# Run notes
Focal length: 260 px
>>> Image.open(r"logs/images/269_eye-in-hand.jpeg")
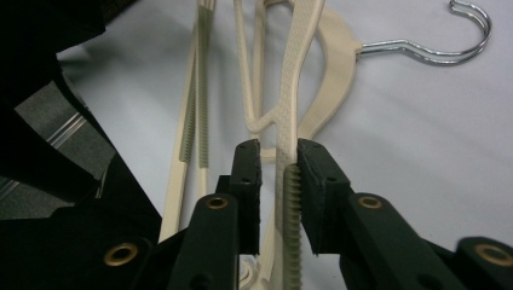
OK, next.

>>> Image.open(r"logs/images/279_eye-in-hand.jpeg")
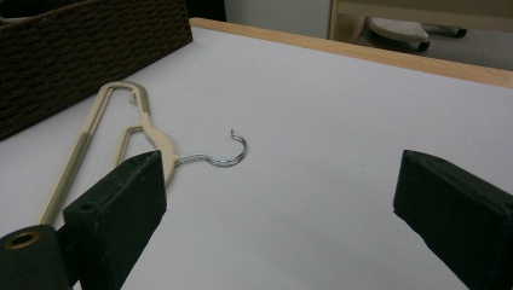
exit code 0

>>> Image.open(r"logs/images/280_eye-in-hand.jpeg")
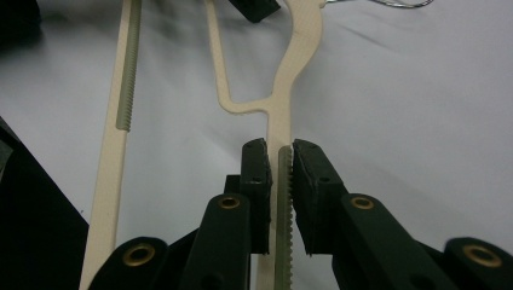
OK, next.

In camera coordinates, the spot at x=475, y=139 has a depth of fifteen centimetres.
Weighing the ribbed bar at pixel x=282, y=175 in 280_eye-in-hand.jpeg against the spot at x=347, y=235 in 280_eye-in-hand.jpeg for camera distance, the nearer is the spot at x=347, y=235 in 280_eye-in-hand.jpeg.
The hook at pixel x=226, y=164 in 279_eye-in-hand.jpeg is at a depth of twenty-nine centimetres.
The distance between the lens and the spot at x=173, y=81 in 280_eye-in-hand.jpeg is eighteen centimetres.
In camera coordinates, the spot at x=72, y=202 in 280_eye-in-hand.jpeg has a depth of fifteen centimetres.
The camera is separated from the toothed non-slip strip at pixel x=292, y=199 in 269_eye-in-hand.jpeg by nine centimetres.
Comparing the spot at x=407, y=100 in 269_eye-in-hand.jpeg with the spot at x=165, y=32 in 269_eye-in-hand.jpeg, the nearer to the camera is the spot at x=407, y=100 in 269_eye-in-hand.jpeg.
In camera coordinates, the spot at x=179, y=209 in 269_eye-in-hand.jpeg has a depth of seventeen centimetres.
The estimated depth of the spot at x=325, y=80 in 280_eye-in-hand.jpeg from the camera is eighteen centimetres.
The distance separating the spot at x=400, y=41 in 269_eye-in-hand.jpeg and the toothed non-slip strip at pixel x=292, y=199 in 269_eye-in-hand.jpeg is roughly fifteen centimetres.
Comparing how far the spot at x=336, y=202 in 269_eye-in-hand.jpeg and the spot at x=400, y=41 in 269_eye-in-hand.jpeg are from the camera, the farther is the spot at x=400, y=41 in 269_eye-in-hand.jpeg.
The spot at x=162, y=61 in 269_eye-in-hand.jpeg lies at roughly twenty-four centimetres from the camera.
